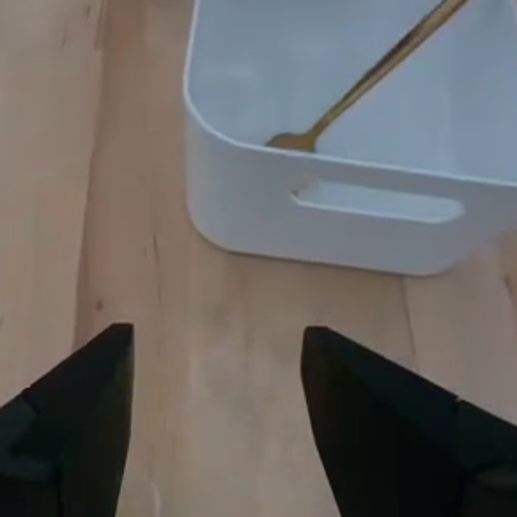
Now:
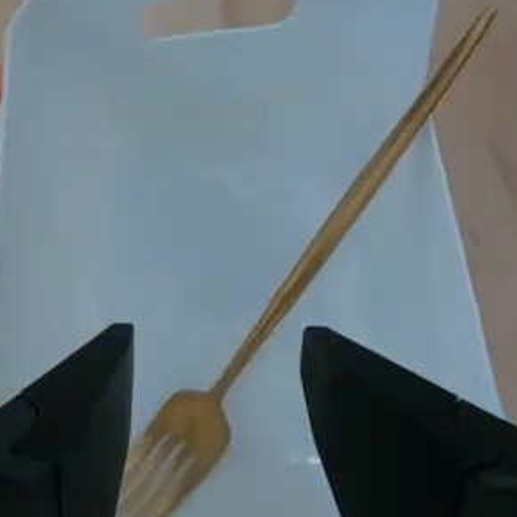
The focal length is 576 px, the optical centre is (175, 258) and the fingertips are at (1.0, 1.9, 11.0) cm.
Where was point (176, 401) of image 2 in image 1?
[279, 138]
